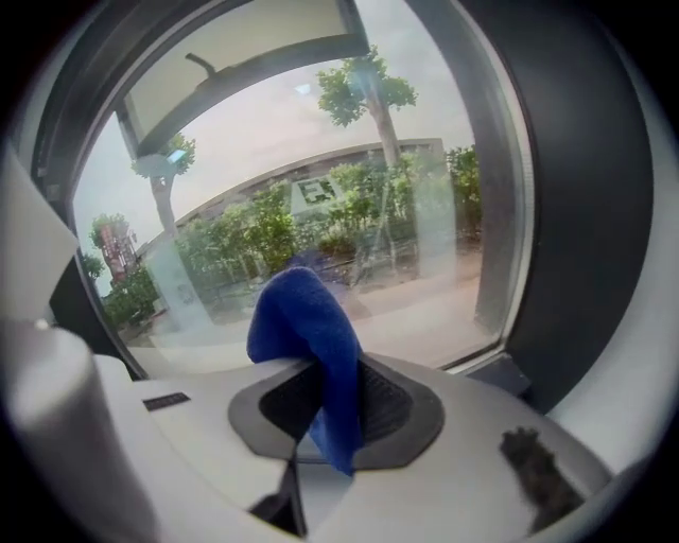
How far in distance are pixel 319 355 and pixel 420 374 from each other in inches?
2.19

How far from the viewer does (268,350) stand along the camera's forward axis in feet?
0.332

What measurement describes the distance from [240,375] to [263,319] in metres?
0.042

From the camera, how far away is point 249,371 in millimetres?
67

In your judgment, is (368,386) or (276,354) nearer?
(368,386)

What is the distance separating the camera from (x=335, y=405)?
8.3 cm

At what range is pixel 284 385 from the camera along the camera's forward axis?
0.063 m

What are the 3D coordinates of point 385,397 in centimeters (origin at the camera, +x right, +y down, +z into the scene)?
(2.1, 6.0, 6.4)

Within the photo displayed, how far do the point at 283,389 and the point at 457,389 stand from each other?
7.6 centimetres

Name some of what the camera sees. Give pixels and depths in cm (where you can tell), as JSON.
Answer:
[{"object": "window glass", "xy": [317, 202]}, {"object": "blue cloth", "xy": [309, 333], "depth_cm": 9.1}]

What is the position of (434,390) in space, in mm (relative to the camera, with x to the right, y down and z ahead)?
(38, 49, 51)

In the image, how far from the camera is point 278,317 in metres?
0.099

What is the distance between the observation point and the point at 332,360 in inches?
3.36

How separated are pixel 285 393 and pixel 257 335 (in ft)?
0.173

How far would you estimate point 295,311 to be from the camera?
0.095 metres

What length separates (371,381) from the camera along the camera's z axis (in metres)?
0.075
